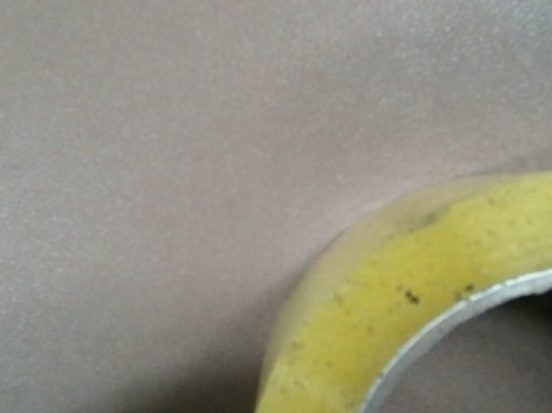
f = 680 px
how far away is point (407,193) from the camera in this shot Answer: About 15.1 cm from the camera.
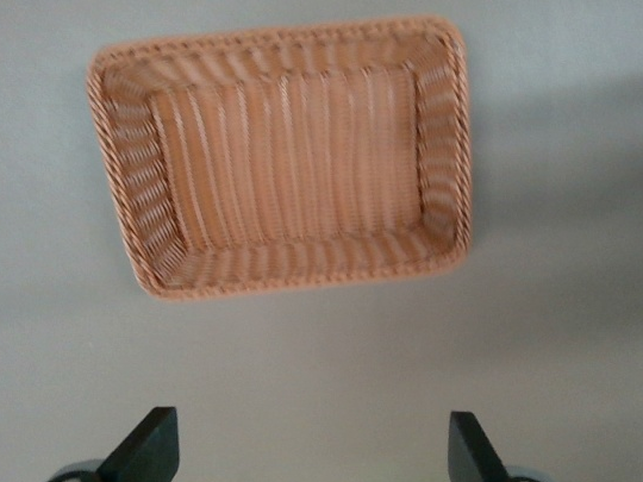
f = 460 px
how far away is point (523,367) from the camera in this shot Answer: About 57.6 cm from the camera.
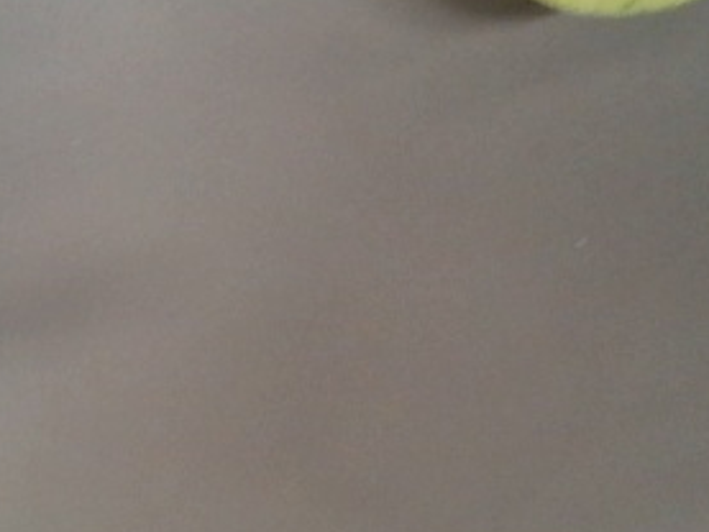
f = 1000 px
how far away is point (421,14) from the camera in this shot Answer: About 32.8 cm from the camera.
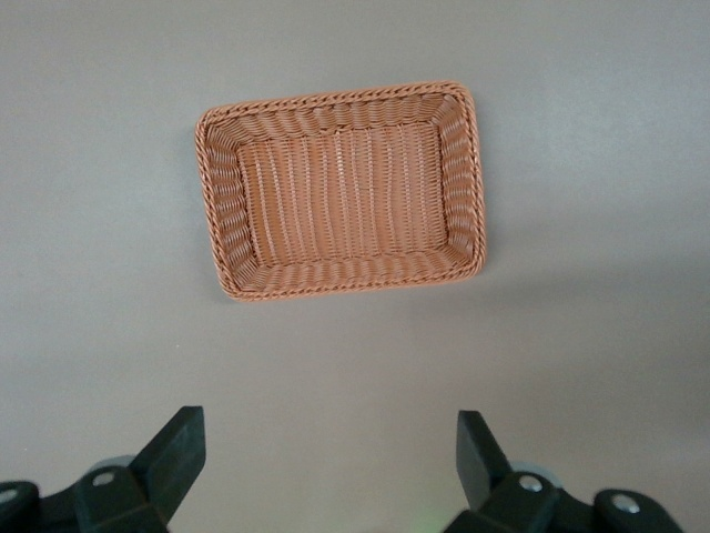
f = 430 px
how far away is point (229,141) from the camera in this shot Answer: About 57.3 cm from the camera.
